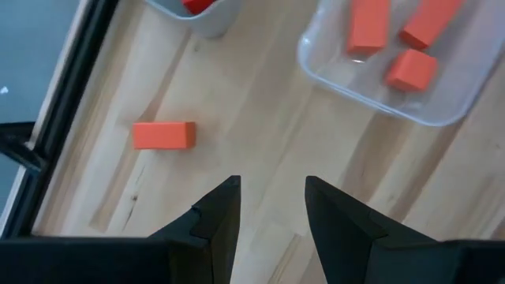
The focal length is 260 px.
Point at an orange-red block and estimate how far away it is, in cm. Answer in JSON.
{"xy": [163, 135], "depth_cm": 27.4}
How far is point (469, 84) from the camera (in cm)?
26.4
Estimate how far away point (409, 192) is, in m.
0.282
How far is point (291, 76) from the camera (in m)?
0.282
